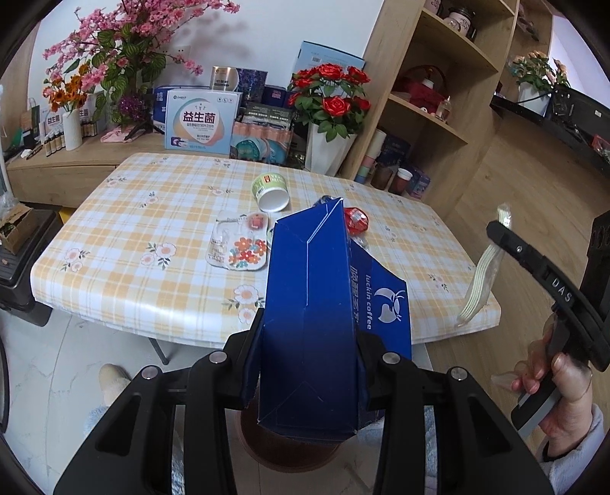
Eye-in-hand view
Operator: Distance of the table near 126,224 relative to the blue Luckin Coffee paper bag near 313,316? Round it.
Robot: approx. 47 centimeters
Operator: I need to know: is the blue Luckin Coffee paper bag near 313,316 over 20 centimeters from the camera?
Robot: no
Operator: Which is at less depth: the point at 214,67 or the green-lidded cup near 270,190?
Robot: the green-lidded cup near 270,190
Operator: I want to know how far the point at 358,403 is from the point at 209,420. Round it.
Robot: approx. 6 centimeters
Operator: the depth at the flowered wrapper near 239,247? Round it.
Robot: approx. 42 centimeters
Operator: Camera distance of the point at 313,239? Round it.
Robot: approx. 12 centimeters
